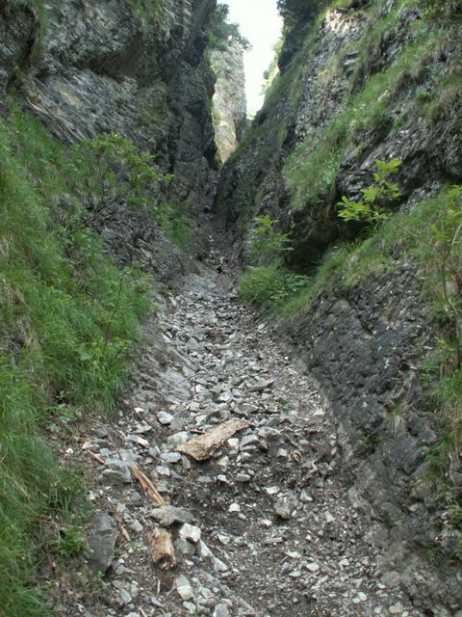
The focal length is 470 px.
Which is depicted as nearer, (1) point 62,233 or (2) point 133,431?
(2) point 133,431

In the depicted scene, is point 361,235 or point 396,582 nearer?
point 396,582

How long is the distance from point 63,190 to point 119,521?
287 inches

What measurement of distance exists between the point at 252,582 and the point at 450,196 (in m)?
4.27

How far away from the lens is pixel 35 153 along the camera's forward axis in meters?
9.45

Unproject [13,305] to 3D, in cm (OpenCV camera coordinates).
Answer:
(-237, -4, 513)

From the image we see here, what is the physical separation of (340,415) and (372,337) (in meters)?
1.14

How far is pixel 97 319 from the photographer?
6.72 meters

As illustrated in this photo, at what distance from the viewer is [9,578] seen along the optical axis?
9.29ft

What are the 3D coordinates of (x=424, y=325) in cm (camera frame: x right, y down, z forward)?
(225, 20, 547)

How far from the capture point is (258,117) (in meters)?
24.1

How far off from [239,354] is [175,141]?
45.1ft

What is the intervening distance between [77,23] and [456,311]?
14218 millimetres

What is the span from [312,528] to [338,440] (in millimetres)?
1281

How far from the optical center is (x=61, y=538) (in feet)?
11.1

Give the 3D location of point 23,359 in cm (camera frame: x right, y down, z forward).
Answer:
(-208, 51, 472)

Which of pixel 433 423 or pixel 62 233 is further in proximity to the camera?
pixel 62 233

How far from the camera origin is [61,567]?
3240mm

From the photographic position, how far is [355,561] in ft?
14.1

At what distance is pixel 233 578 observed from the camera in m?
4.04

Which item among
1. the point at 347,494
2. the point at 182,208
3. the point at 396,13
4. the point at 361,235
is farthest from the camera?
the point at 182,208

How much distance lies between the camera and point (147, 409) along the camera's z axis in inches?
238

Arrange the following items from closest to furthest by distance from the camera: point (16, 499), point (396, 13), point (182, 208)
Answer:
point (16, 499) < point (396, 13) < point (182, 208)
